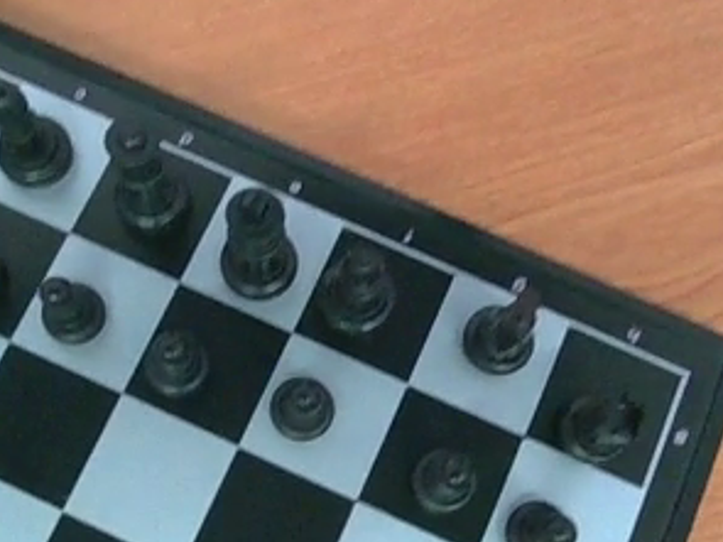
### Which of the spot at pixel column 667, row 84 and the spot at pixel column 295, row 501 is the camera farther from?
the spot at pixel column 667, row 84

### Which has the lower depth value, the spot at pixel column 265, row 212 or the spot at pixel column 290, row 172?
the spot at pixel column 265, row 212

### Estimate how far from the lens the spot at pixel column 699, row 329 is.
approx. 10 in

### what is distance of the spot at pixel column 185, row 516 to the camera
approx. 9 in

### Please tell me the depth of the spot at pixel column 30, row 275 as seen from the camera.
approx. 9 in

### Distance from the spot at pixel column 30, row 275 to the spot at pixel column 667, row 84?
approx. 7 in

